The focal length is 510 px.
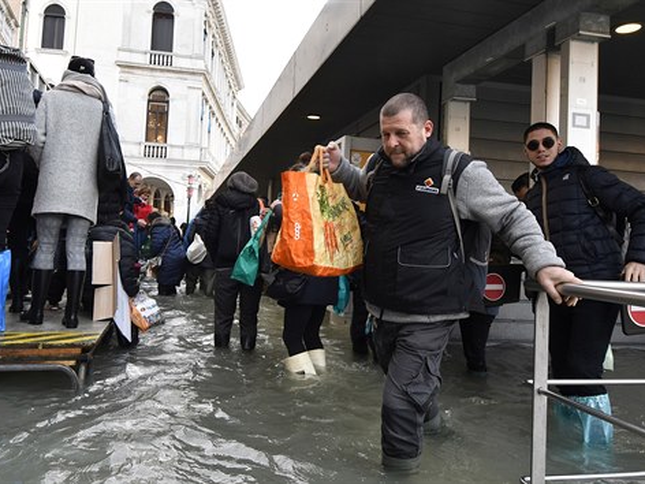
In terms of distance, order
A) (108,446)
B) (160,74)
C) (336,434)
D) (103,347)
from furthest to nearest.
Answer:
1. (160,74)
2. (103,347)
3. (336,434)
4. (108,446)

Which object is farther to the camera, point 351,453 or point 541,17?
point 541,17

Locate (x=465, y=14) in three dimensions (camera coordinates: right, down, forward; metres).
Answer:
(1.44, -2.32, 5.30)

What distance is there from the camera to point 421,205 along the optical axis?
244 cm

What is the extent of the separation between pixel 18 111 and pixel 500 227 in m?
3.00

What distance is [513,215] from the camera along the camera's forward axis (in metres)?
2.34

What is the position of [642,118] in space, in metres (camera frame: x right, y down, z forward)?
(5.40, -2.09, 9.05)

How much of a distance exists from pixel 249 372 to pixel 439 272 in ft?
7.68

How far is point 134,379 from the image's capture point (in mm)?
3686

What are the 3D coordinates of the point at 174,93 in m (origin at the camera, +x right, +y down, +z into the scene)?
(-10.04, -10.04, 33.69)

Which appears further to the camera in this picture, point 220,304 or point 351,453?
point 220,304

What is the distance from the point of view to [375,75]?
728 centimetres

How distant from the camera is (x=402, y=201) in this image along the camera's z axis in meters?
2.51

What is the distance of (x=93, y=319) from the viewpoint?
4.01 meters

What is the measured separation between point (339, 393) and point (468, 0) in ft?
12.6

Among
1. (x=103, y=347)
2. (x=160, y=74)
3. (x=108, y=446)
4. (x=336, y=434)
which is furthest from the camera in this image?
(x=160, y=74)

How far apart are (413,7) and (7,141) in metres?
3.87

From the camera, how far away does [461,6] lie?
5.10m

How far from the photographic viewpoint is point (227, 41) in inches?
1817

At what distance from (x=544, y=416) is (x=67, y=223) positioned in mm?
3360

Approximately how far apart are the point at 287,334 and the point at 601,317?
219cm

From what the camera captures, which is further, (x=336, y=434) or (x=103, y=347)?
(x=103, y=347)

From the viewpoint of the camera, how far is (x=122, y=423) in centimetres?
280
